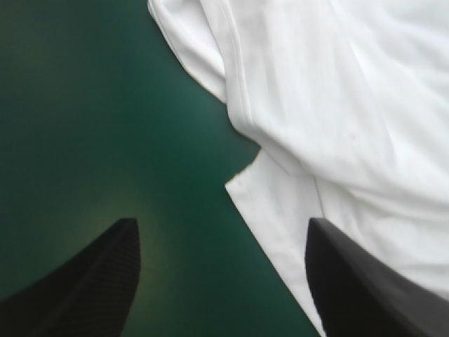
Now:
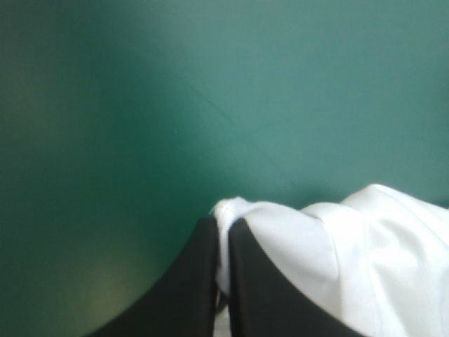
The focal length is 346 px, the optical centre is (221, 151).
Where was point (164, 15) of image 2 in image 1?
out of view
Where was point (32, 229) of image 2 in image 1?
[40, 110]
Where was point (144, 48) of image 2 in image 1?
out of view
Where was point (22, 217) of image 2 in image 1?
[30, 99]
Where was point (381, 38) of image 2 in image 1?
out of view
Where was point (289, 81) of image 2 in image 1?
out of view
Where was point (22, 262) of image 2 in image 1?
[34, 139]
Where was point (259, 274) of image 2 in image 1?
on the gripper
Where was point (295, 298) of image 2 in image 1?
on the gripper
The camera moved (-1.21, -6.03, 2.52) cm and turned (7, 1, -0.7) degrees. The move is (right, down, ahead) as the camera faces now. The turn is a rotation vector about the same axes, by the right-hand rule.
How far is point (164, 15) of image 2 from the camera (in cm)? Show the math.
In image 1: out of view, so can't triangulate
Depth by eye ≈ 28.2 cm
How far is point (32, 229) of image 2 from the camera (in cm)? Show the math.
In image 1: (40, 110)
Lens distortion: small
Corrected for the turn = (40, 110) rotated by (-7, -1, 0.7) degrees = (34, 150)
Disparity in y = 150 − 229 = -79 px
Pixels from centre = 150 − 151 = -1 px
Depth = (focal length × move down − pixels from centre × move ahead) / disparity = (346 × (-6.03) − (-1) × 2.52) / (-79) = (-2086.38 − (-2.52)) / (-79) = -2083.86 / (-79) = 26.4 cm
